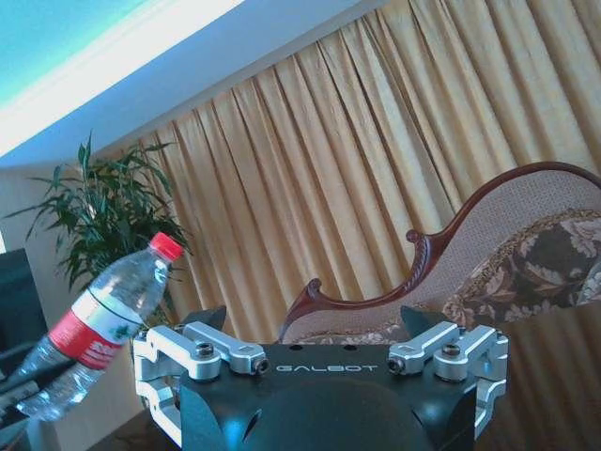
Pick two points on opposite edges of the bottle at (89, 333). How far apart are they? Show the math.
Real span ≈ 6.2 cm
Edges: (67, 313), (114, 356)
Apparent span = √((114 − 67)² + (356 − 313)²) = 64 px
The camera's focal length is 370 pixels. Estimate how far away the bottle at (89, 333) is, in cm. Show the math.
Distance from the camera = focal length × real span ÷ apparent span = 370 × 6.2 ÷ 64 = 35.8 cm
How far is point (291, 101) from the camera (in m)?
2.480
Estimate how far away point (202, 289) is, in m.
2.730
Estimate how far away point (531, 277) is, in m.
1.332
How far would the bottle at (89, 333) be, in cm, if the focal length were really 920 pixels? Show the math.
Distance from the camera = focal length × real span ÷ apparent span = 920 × 6.2 ÷ 64 = 89.1 cm
